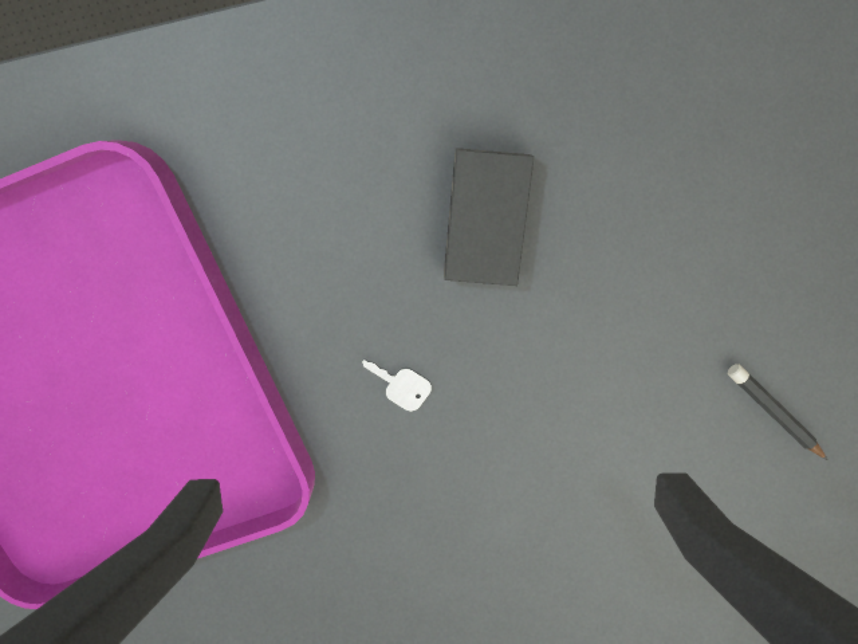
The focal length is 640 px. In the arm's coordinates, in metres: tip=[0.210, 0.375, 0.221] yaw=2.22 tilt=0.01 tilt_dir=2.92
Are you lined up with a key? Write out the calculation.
Key: at (402, 385)
Spot straight below the gripper: (430, 252)
Error right in the image ≈ -0.022 m
Error up in the image ≈ -0.097 m
Image right, in the arm's axes = (cos(yaw), sin(yaw)) = (cos(2.22), sin(2.22)) = (-0.605, 0.797)
Image up, in the arm's axes = (-sin(yaw), cos(yaw)) = (-0.797, -0.605)
Move = error right × image right + error up × image up = -0.022 × (-0.605, 0.797) + (-0.097) × (-0.797, -0.605) = (0.091, 0.041) m
New position = tip + move = (0.210, 0.375) + (0.091, 0.041) = (0.301, 0.416) m
Distance to move = √(0.091² + 0.041²) = 0.100 m
Lined up (within 0.02 m)? 0.100 ≥ 0.02, so no
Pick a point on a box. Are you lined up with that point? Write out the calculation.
Box: at (487, 216)
Spot straight below the gripper: (430, 252)
Error right in the image ≈ 0.036 m
Error up in the image ≈ 0.026 m
Image right, in the arm's axes = (cos(yaw), sin(yaw)) = (cos(2.22), sin(2.22)) = (-0.605, 0.797)
Image up, in the arm's axes = (-sin(yaw), cos(yaw)) = (-0.797, -0.605)
Move = error right × image right + error up × image up = 0.036 × (-0.605, 0.797) + 0.026 × (-0.797, -0.605) = (-0.043, 0.013) m
New position = tip + move = (0.210, 0.375) + (-0.043, 0.013) = (0.167, 0.388) m
Distance to move = √((-0.043)² + 0.013²) = 0.045 m
Lined up (within 0.02 m)? 0.045 ≥ 0.02, so no
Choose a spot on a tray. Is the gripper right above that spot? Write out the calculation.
Tray: at (124, 373)
Spot straight below the gripper: (430, 252)
Error right in the image ≈ -0.223 m
Error up in the image ≈ -0.083 m
Image right, in the arm's axes = (cos(yaw), sin(yaw)) = (cos(2.22), sin(2.22)) = (-0.605, 0.797)
Image up, in the arm's axes = (-sin(yaw), cos(yaw)) = (-0.797, -0.605)
Move = error right × image right + error up × image up = -0.223 × (-0.605, 0.797) + (-0.083) × (-0.797, -0.605) = (0.201, -0.128) m
New position = tip + move = (0.210, 0.375) + (0.201, -0.128) = (0.411, 0.247) m
Distance to move = √(0.201² + (-0.128)²) = 0.238 m
Lined up (within 0.02 m)? 0.238 ≥ 0.02, so no
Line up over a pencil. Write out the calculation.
Pencil: at (775, 409)
Spot straight below the gripper: (430, 252)
Error right in the image ≈ 0.248 m
Error up in the image ≈ -0.119 m
Image right, in the arm's axes = (cos(yaw), sin(yaw)) = (cos(2.22), sin(2.22)) = (-0.605, 0.797)
Image up, in the arm's axes = (-sin(yaw), cos(yaw)) = (-0.797, -0.605)
Move = error right × image right + error up × image up = 0.248 × (-0.605, 0.797) + (-0.119) × (-0.797, -0.605) = (-0.055, 0.270) m
New position = tip + move = (0.210, 0.375) + (-0.055, 0.270) = (0.155, 0.645) m
Distance to move = √((-0.055)² + 0.270²) = 0.276 m
Lined up to begin with (within 0.02 m)? 0.276 ≥ 0.02, so no
